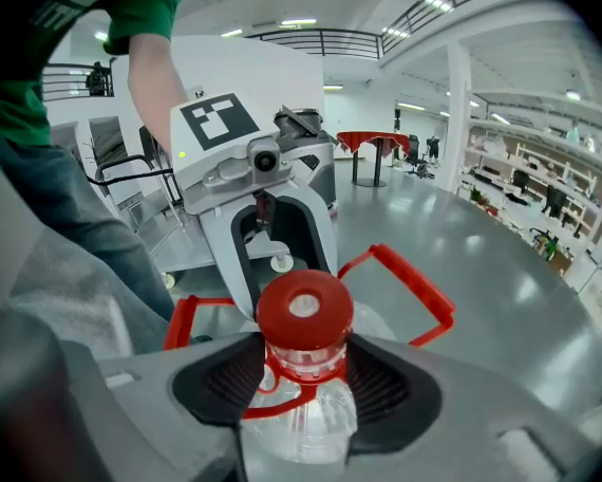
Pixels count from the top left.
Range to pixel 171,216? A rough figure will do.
222 centimetres
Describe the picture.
A black-fingered gripper holds a clear container by its red top, with another gripper, a person in a green shirt and a large workshop-like room in view.
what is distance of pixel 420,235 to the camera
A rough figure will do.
107 centimetres
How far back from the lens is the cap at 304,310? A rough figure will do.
9 centimetres
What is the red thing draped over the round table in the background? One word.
Tablecloth
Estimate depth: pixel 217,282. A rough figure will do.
86 centimetres
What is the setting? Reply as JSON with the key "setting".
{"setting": "large indoor workshop or lab with a shiny grey floor"}
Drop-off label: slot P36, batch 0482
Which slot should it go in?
It should go in slot P36.
